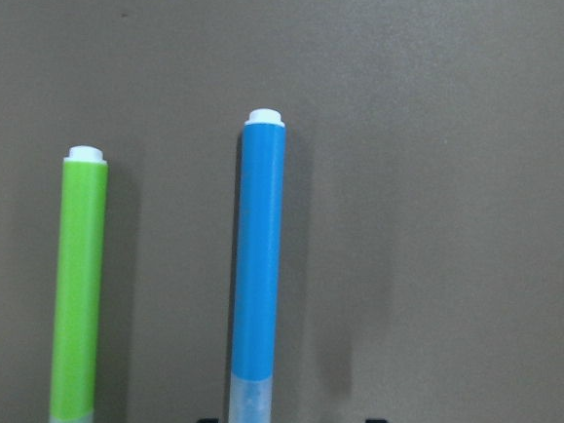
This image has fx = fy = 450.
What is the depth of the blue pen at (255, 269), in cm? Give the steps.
Actual size ≈ 1.5 cm
Edges: (236, 269), (278, 271)
Size in pixels = √((278 − 236)² + (271 − 269)²) = 42 px
Distance from the camera = focal length × actual size / size in pixels = 450 × 1.5 / 42 = 16.1 cm
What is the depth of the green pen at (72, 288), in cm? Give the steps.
Actual size ≈ 1.5 cm
Edges: (57, 288), (99, 290)
Size in pixels = √((99 − 57)² + (290 − 288)²) = 42 px
Distance from the camera = focal length × actual size / size in pixels = 450 × 1.5 / 42 = 16.1 cm
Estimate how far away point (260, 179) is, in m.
0.165
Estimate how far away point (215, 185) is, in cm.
17.6
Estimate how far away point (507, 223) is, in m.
0.175
